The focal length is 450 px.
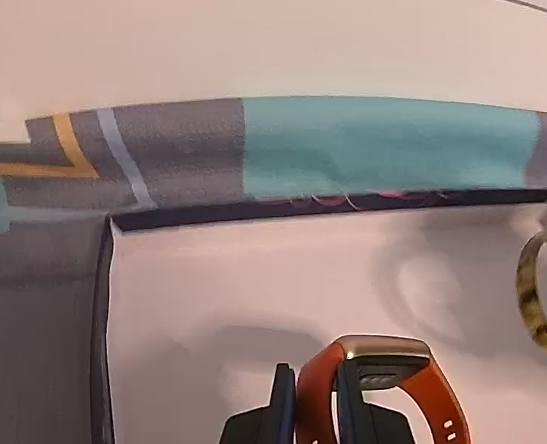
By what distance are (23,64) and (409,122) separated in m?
0.270

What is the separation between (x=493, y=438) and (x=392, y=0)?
0.269 metres

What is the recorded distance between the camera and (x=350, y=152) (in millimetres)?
316

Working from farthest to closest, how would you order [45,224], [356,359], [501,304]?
[45,224], [501,304], [356,359]

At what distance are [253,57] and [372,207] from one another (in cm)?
12.4

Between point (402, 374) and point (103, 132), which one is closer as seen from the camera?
point (402, 374)

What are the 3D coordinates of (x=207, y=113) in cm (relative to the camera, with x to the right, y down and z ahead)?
(-4.3, -7.0, 28.4)

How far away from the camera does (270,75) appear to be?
0.292 meters

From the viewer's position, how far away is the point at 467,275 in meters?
0.247

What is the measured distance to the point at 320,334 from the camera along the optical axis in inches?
8.34

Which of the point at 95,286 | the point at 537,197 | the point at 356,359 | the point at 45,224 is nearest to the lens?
the point at 356,359

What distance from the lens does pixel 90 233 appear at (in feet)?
0.822

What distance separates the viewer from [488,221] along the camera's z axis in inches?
11.05

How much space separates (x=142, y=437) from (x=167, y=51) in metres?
0.220

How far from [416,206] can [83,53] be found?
0.744ft

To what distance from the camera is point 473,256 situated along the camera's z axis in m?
0.260

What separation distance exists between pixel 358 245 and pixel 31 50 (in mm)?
236

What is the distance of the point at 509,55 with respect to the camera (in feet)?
1.020

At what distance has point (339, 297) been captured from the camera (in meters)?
0.229

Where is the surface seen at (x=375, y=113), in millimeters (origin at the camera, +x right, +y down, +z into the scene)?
(71, -78, 310)

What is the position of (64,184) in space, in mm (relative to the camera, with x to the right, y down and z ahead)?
(-142, -28, 283)

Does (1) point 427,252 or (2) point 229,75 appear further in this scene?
(2) point 229,75

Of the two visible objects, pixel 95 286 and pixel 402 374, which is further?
pixel 95 286
